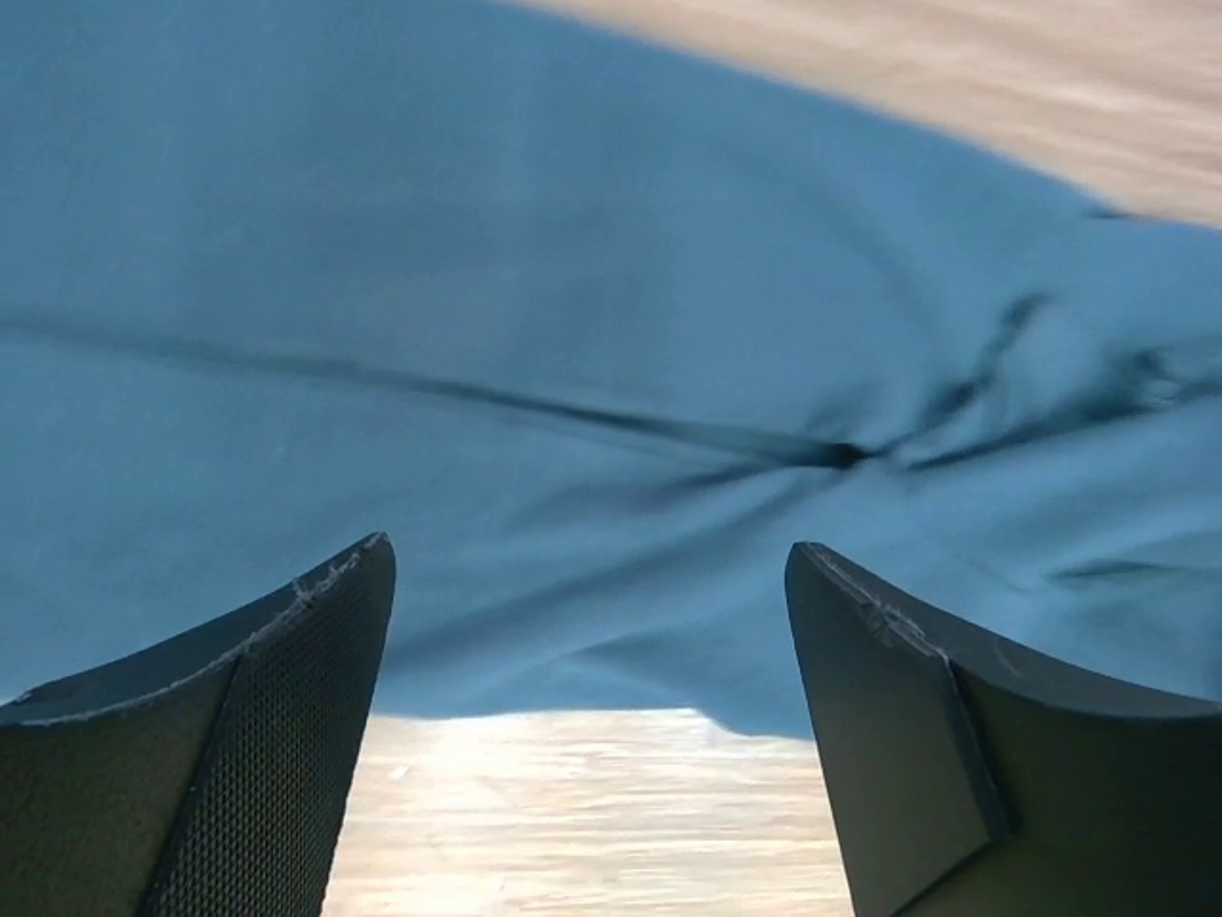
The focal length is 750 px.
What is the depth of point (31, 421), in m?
0.22
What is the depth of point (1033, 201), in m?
0.28
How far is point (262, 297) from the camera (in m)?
0.23
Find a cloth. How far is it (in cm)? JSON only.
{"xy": [531, 295], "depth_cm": 24.9}
